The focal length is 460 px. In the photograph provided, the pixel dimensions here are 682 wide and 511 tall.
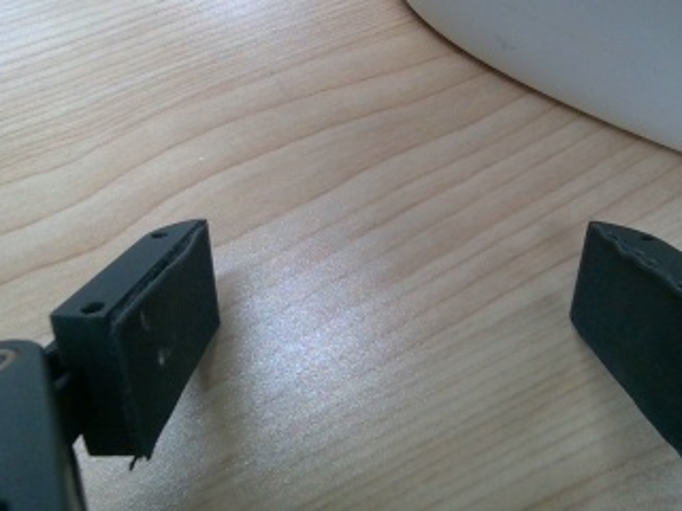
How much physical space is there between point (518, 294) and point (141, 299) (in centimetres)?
8.2

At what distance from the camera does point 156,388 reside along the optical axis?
7.4 cm

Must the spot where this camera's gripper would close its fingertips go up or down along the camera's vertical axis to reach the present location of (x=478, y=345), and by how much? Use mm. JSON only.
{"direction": "down", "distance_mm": 25}

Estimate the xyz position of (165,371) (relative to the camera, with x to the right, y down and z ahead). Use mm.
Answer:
(-28, 19, 76)

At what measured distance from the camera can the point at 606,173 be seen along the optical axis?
12.1 centimetres

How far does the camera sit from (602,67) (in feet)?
0.40

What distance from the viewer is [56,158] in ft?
0.42

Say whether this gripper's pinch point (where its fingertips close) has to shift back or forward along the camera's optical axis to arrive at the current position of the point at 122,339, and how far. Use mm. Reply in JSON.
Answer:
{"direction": "back", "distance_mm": 42}

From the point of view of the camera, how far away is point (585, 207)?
0.12 meters

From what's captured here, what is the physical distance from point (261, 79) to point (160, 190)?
0.145ft

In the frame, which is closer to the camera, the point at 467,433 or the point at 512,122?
the point at 467,433

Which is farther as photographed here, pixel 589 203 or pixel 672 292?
pixel 589 203

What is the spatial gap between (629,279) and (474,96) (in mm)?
76

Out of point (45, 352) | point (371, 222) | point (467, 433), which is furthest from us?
point (371, 222)

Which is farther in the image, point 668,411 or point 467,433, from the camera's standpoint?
point 467,433

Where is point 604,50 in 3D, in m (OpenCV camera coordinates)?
(0.071, -0.056, 0.121)

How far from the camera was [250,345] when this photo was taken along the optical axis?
0.11m

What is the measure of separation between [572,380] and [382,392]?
0.139 ft

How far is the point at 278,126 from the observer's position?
130 mm

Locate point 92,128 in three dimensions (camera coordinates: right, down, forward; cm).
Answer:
(-6.9, -3.5, 13.2)

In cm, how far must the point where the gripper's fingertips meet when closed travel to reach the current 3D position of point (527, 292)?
3.7

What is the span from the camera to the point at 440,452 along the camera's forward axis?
0.10 metres

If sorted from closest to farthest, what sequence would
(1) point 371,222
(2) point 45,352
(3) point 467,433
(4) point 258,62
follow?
(2) point 45,352
(3) point 467,433
(1) point 371,222
(4) point 258,62

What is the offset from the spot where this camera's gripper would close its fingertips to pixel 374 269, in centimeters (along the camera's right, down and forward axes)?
(-0.3, 0.8, 0.5)

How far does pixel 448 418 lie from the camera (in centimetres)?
9.8

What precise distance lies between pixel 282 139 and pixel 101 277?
69 mm
